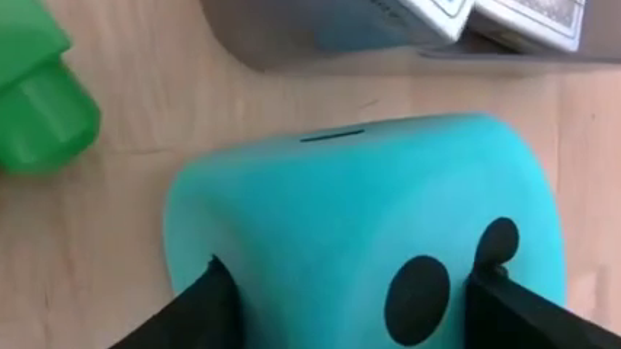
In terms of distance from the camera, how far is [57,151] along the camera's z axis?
0.340ft

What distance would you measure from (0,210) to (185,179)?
4.2 cm

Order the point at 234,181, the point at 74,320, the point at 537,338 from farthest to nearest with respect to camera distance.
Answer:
the point at 74,320
the point at 234,181
the point at 537,338

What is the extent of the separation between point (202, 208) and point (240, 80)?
0.050 metres

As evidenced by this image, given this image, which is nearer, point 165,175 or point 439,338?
point 439,338

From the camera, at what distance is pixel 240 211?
0.091 meters

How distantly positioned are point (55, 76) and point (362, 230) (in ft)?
0.244

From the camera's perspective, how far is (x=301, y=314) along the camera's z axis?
3.04 inches

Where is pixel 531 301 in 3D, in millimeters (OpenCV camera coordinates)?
(39, 22, 80)

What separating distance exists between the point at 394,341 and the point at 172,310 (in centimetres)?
4.0

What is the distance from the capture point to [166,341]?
6.6 cm

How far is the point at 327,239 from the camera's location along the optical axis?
0.080 metres

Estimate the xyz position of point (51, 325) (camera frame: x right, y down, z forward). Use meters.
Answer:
(-0.065, 0.037, 0.114)

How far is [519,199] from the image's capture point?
0.327ft

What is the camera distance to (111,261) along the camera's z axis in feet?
0.395

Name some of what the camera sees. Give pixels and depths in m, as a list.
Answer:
- teal die (364, 298): 0.080 m

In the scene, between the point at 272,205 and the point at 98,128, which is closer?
the point at 272,205

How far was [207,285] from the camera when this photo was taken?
8.7cm
